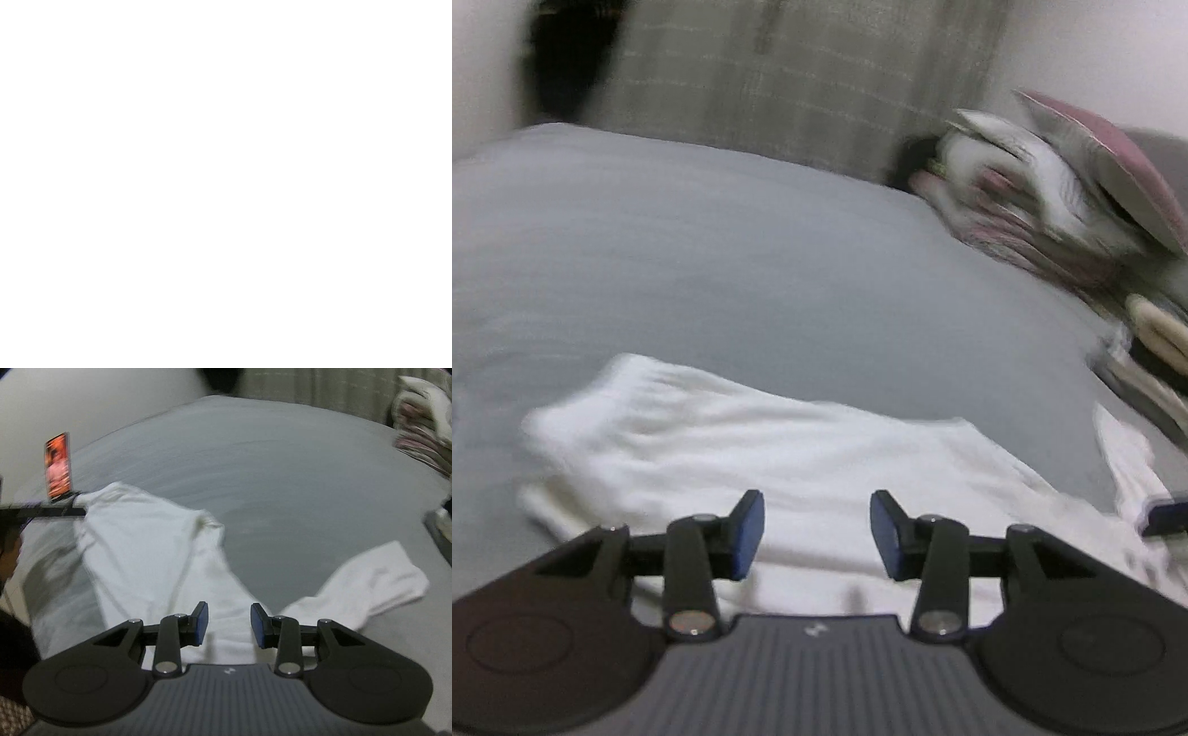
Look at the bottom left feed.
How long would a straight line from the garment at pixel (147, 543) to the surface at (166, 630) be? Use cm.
19.7 centimetres
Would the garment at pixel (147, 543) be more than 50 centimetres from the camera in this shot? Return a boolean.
False
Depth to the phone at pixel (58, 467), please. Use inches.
13.3 inches
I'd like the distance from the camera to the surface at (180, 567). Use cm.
22.0 centimetres
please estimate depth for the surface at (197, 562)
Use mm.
222 millimetres
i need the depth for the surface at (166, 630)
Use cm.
7.8 centimetres
